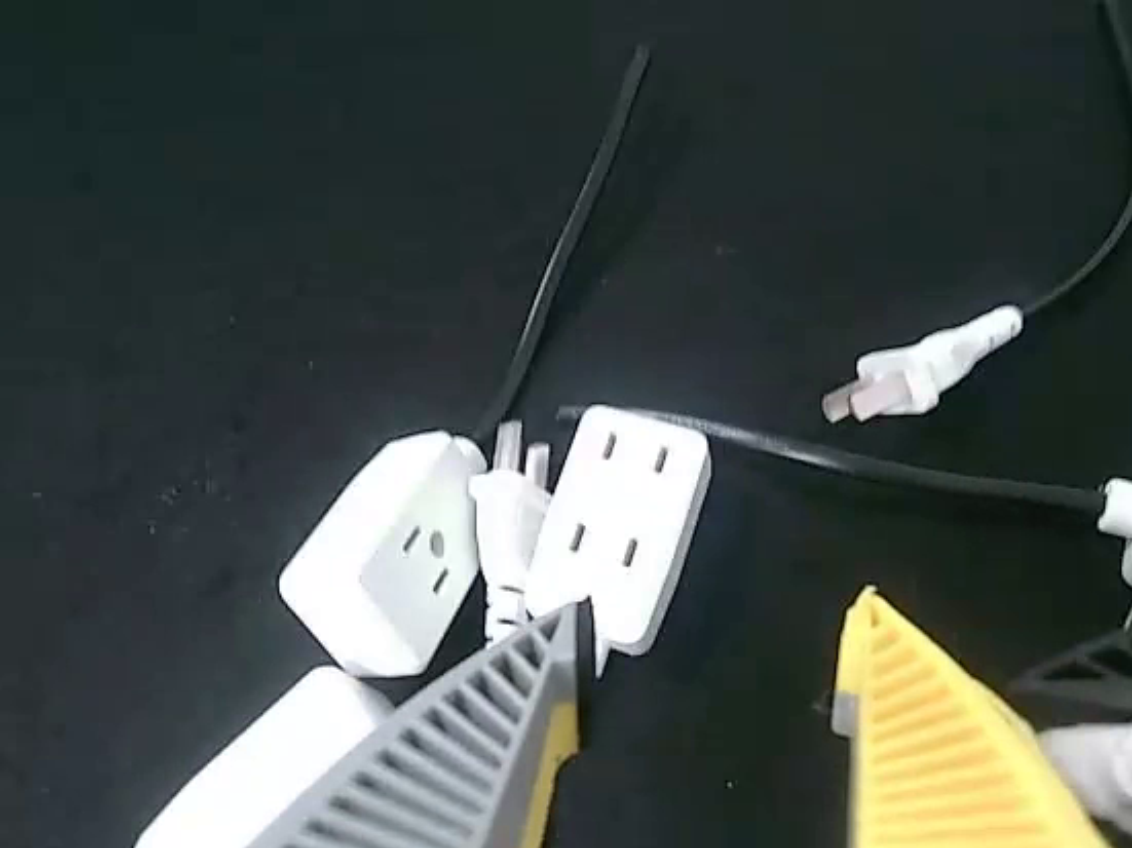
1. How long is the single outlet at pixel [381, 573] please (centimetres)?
I'd say 6 centimetres.
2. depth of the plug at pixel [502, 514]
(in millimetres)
Close to 204 millimetres.
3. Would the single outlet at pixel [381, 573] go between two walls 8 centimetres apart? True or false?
True
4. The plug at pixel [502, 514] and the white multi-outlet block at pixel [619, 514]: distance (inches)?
About 1 inch, straight-line.
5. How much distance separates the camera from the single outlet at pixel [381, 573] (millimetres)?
Estimated at 183 millimetres.
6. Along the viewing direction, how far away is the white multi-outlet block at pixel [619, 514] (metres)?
Roughly 0.20 metres.
